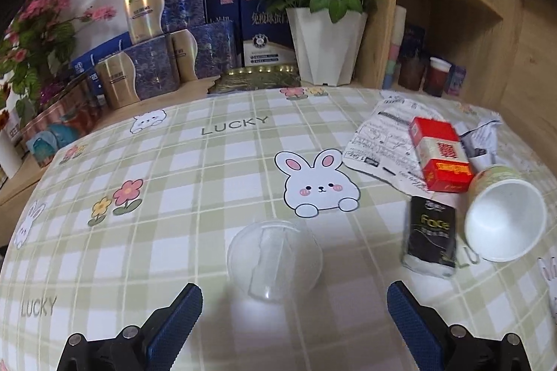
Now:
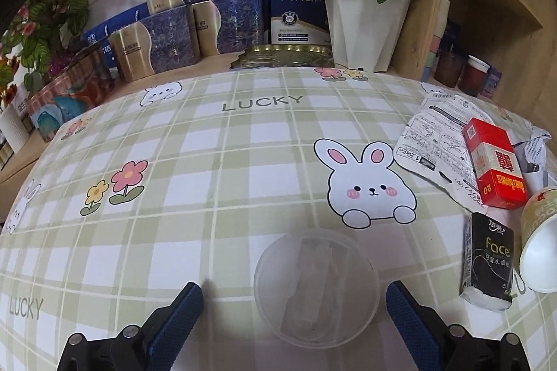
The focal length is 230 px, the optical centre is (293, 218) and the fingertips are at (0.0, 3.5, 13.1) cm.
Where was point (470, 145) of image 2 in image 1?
[414, 141]
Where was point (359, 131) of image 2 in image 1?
[314, 141]
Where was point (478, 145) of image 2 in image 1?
[420, 140]
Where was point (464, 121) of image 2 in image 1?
[410, 121]
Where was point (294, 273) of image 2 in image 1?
[257, 251]
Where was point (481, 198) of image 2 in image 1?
[426, 185]
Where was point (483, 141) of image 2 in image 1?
[425, 135]
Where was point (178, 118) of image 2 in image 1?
[165, 142]
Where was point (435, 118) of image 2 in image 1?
[383, 122]
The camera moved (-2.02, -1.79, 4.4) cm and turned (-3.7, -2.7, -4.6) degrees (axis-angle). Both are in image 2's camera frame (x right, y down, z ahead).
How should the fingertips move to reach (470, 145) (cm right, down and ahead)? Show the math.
Same point in image 1: (414, 141)
Lens distortion: too large to triangulate
Depth by eye ≈ 17.4 cm
Right of the camera ≈ 18.0 cm
Down from the camera ≈ -7.4 cm
Offset = (right, down, depth) − fingertips = (18.0, -7.4, 17.4) − (0.0, 3.5, 13.1) = (18.0, -10.9, 4.3) cm
Between the fingers? no
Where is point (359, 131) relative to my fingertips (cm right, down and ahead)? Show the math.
Same point in image 1: (314, 141)
Lens distortion: too large to triangulate
Depth by eye ≈ 20.6 cm
Right of the camera ≈ 6.5 cm
Down from the camera ≈ -8.4 cm
Offset = (right, down, depth) − fingertips = (6.5, -8.4, 20.6) − (0.0, 3.5, 13.1) = (6.5, -11.9, 7.5) cm
Between the fingers? no
